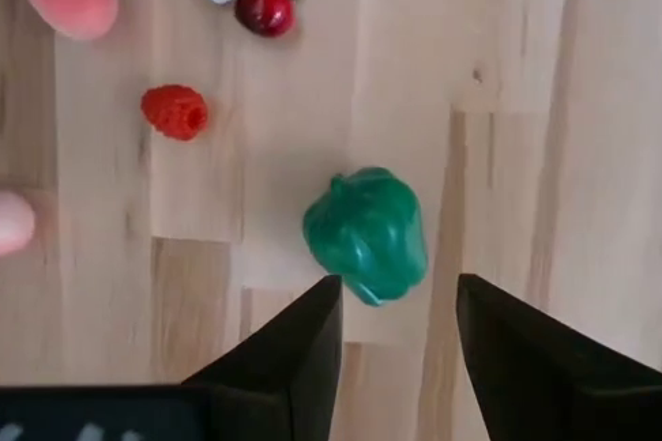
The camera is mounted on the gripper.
To centre the raspberry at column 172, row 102 in view, should the wrist camera pan left or right?
left
To grab the raspberry from the side while staying clear of the green toy pepper at column 363, row 221, approach from its left or right side, camera's view?
left
